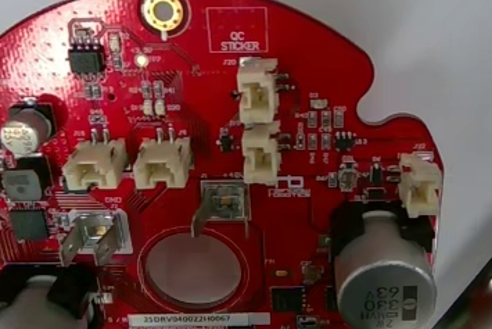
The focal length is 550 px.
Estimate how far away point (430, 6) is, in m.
0.112
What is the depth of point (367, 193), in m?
0.110
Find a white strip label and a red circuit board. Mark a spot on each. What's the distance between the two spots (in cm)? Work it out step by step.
White strip label: at (135, 321), depth ≈ 11.6 cm
Red circuit board: at (320, 83), depth ≈ 10.0 cm
Offset across the image ≈ 6.4 cm
Depth offset = 11.6 - 10.0 = 1.6 cm
Straight-line distance = √(offset across the image² + depth offset²) = √(6.4² + 1.6²) = 6.6 cm
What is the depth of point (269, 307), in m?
0.118
